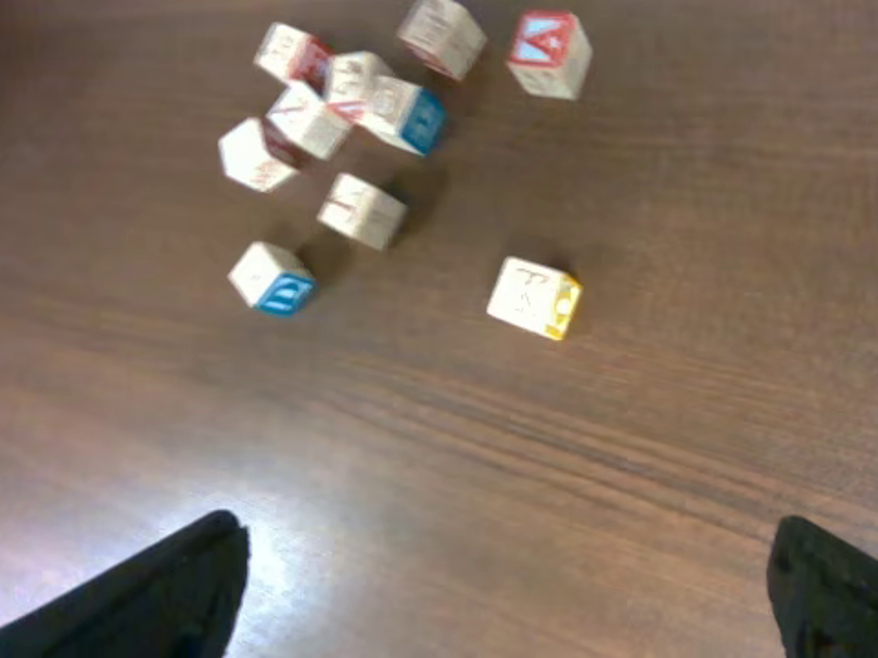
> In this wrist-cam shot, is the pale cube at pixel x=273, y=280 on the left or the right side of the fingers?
Left
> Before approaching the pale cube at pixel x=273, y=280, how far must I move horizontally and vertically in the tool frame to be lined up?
Left 5.4 in, then down 1.9 in
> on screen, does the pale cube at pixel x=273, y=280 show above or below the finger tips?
Above
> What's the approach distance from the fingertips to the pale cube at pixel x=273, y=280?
10.0 in
